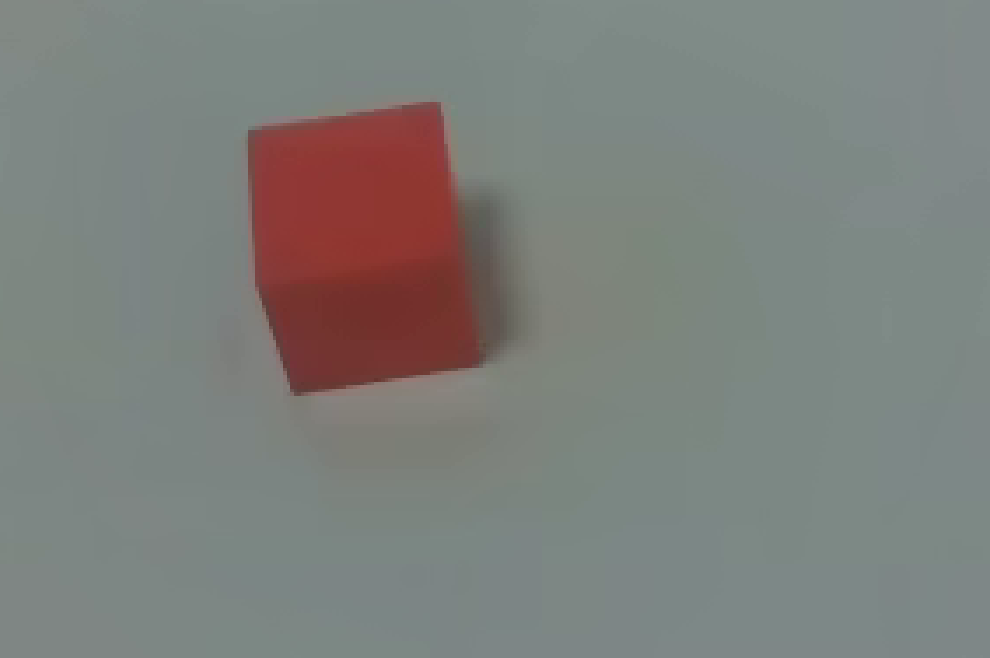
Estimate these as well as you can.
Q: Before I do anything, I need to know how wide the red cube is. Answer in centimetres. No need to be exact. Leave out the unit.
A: 4
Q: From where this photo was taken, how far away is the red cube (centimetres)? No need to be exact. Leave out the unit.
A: 39
